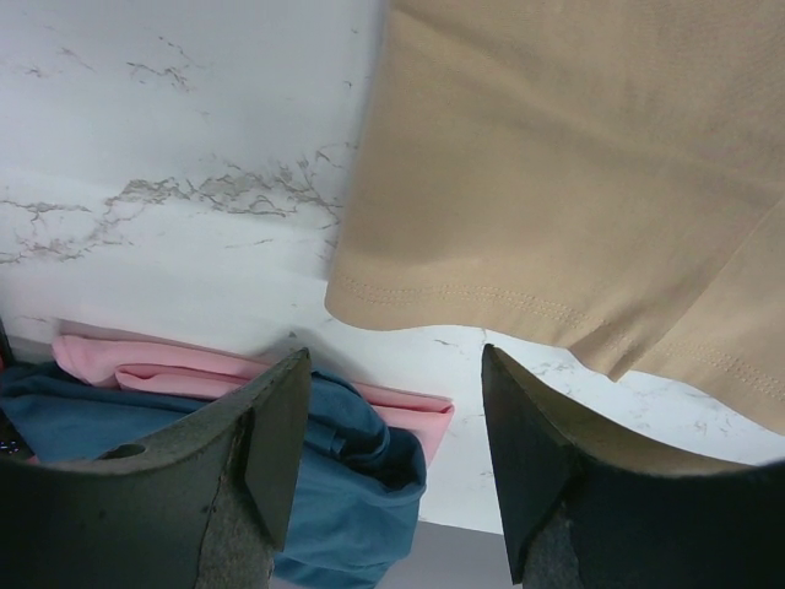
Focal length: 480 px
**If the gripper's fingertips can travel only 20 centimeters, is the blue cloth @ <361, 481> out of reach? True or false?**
False

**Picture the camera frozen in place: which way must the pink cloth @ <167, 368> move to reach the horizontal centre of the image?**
Right

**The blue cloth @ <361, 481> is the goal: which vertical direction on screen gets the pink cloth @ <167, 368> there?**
Down

